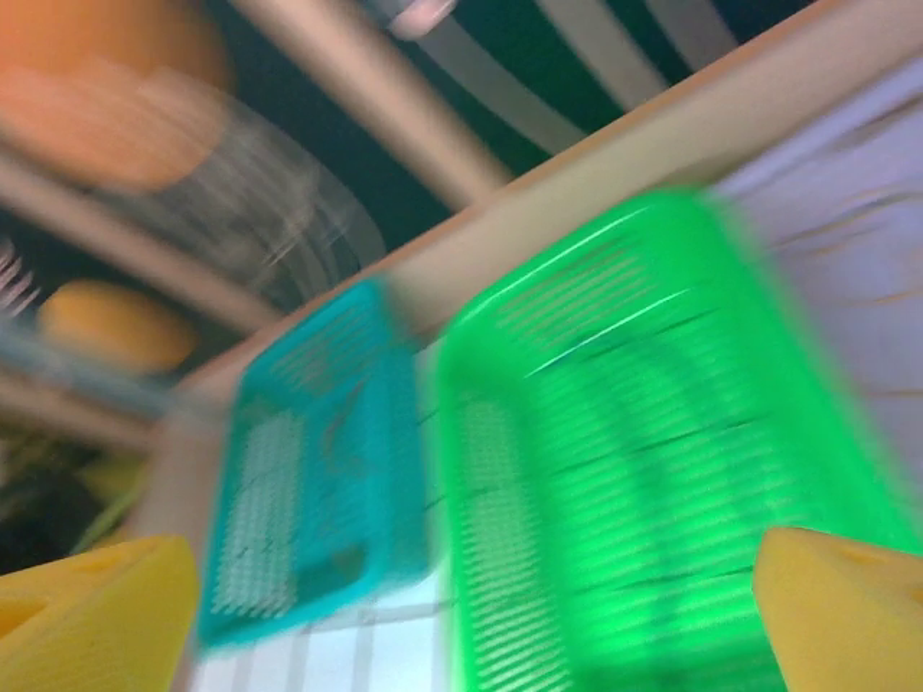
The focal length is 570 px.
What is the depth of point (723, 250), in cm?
37.5
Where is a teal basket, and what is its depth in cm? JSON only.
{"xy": [319, 522], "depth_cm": 66.5}
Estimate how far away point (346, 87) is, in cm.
45.8
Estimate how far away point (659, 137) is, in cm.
48.8
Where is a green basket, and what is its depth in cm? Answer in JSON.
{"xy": [639, 417], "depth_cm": 46.2}
